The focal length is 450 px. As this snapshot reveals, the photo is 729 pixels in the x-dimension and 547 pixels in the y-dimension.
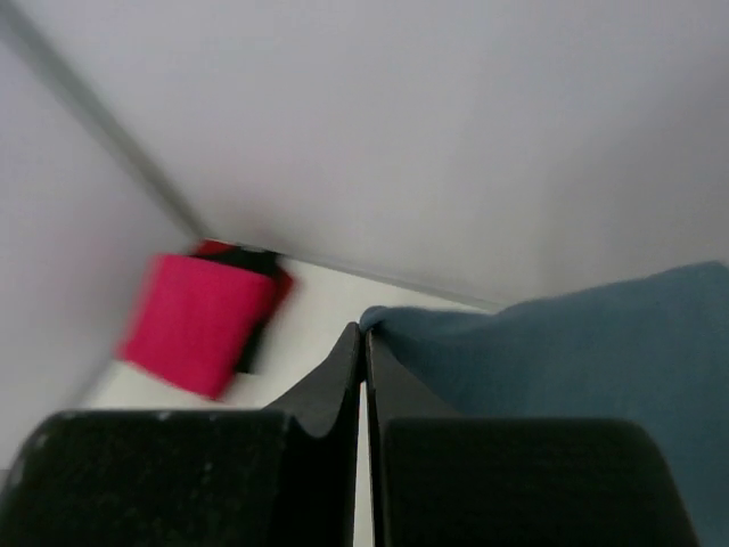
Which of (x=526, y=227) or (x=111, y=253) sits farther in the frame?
(x=111, y=253)

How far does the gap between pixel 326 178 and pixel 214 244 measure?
0.33m

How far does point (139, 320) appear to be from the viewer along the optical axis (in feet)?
2.05

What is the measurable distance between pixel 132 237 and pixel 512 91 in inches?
24.97

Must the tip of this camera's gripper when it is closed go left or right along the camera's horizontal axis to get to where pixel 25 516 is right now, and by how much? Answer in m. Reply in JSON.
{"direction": "left", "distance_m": 0.022}

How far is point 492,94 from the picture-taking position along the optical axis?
35.0 cm

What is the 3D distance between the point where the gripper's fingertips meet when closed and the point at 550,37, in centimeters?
26.1

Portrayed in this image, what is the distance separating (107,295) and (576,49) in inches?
28.25

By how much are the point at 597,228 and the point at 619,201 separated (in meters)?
0.04

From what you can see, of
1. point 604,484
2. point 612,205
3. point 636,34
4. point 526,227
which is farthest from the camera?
point 526,227

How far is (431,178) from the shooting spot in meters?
0.46

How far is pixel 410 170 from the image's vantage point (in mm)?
462

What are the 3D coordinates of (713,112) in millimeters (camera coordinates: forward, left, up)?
(293, -229, 109)

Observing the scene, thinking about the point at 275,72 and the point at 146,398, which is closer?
the point at 275,72

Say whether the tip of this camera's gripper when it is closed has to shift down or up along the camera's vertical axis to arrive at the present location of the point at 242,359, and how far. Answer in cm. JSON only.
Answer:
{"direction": "down", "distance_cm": 9.8}

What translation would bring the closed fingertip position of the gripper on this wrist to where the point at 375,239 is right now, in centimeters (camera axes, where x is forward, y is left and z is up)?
(45.2, -0.9, 6.6)

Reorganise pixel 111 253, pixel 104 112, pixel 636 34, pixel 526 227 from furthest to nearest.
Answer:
pixel 111 253, pixel 104 112, pixel 526 227, pixel 636 34

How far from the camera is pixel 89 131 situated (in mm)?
628

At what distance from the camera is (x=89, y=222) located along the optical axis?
65.7 cm

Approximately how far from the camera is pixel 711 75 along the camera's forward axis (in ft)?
0.91

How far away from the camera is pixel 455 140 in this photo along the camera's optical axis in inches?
15.96

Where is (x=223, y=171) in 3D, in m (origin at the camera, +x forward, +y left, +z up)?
(0.622, 0.204, 0.147)

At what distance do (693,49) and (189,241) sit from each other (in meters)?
0.77

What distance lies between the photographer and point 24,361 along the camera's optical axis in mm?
621

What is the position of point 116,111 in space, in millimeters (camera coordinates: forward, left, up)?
(605, 347, 227)

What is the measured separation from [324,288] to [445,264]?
0.661 ft
